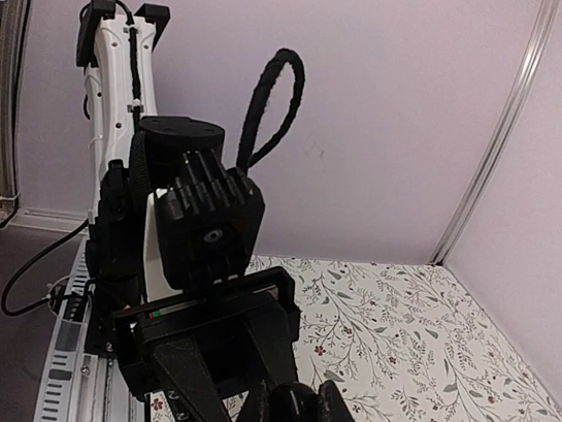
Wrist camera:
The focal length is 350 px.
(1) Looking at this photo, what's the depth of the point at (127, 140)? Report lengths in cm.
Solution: 28.9 cm
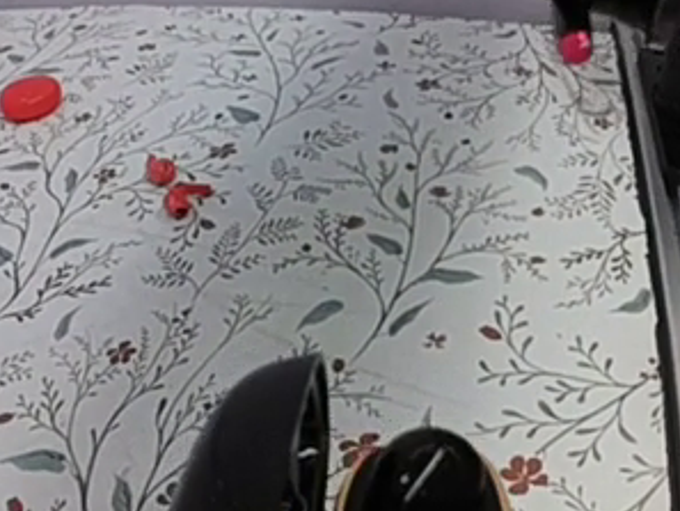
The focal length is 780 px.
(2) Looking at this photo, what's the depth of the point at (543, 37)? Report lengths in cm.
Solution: 62.5 cm
